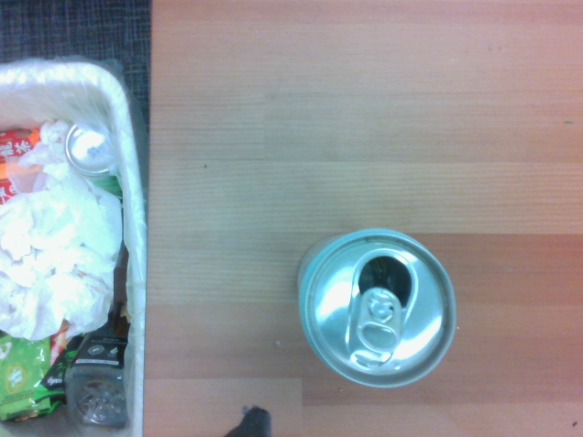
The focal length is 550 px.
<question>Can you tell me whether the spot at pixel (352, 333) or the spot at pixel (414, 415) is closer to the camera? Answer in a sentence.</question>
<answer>That would be the spot at pixel (352, 333).</answer>
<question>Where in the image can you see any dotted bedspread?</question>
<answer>This photo doesn't show any dotted bedspread.</answer>
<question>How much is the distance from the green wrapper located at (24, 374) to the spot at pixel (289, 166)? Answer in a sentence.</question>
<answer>My estimate is 0.32 m.</answer>
